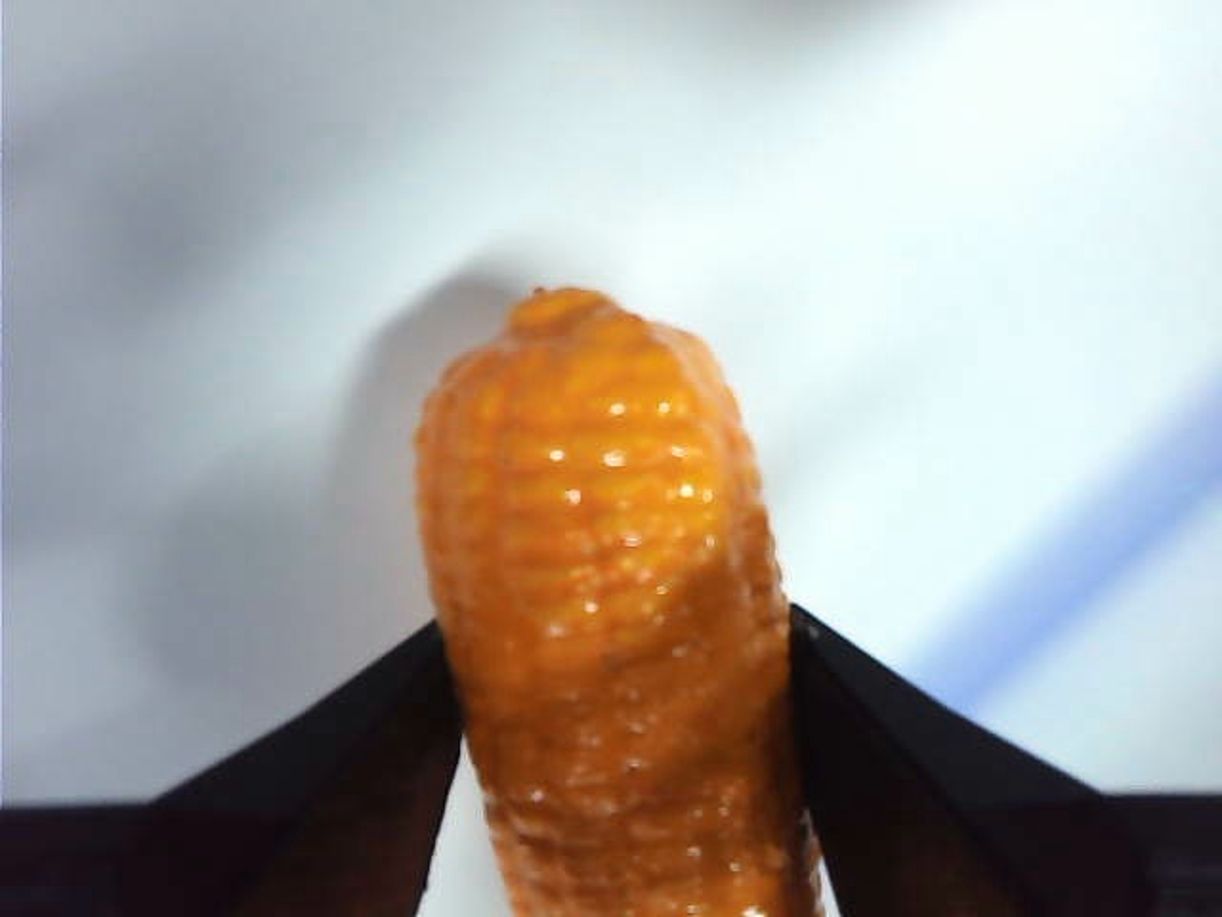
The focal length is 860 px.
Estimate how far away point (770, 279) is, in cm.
17.2
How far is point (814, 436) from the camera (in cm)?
18.2
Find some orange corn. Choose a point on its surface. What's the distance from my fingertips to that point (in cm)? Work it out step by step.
Where the fingertips would meet: at (625, 635), depth ≈ 13.3 cm
Orange corn: at (613, 612), depth ≈ 10.2 cm
Ahead = object depth - fingertip depth = 10.2 - 13.3 = -3.1 cm
Right of the fingertips ≈ -0.1 cm
Down from the fingertips ≈ -0.9 cm
Distance = √(ahead² + right² + down²) = √((-3.1)² + (-0.1)² + (-0.9)²) = 3.2 cm
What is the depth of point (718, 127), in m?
0.163
